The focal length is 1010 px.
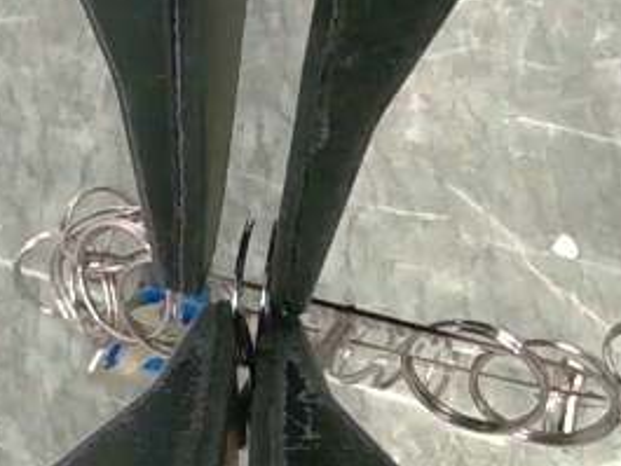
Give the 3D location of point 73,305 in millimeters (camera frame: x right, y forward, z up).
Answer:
(-110, 473, -34)

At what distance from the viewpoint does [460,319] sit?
0.414m

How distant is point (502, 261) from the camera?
41.4 cm

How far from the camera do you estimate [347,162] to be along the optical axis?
0.380 feet

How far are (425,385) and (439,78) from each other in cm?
13.2

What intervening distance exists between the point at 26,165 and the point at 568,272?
0.266 metres

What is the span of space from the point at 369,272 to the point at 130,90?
0.326 metres

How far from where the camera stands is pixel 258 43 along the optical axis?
18.64 inches

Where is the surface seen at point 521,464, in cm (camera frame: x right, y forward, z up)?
(8.2, 39.4, -9.0)

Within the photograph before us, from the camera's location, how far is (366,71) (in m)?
0.104

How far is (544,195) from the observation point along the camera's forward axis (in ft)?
1.359

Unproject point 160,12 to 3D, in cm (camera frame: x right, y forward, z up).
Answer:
(-1.5, 10.1, 2.2)

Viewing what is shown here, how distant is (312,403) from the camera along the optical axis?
104 mm

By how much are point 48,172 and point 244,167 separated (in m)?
0.104

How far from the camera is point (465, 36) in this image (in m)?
0.441

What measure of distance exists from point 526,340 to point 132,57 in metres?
0.323

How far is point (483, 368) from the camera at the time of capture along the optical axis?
406 millimetres

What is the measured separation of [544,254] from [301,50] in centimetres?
14.7
